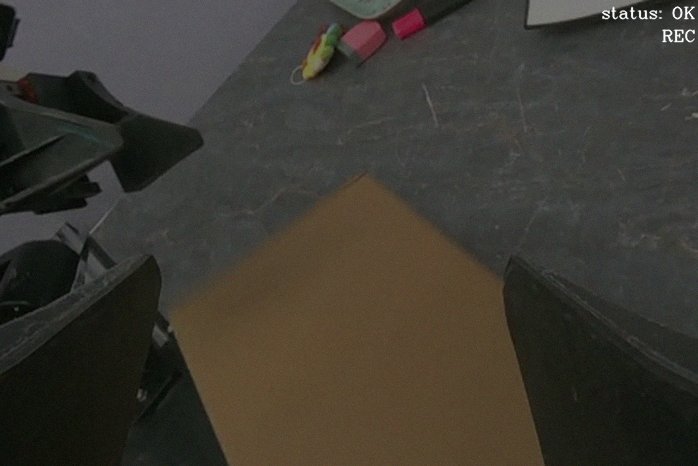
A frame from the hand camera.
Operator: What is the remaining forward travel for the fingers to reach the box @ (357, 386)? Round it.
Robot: 5 centimetres.
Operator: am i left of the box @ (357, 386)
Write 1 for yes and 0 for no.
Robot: 1
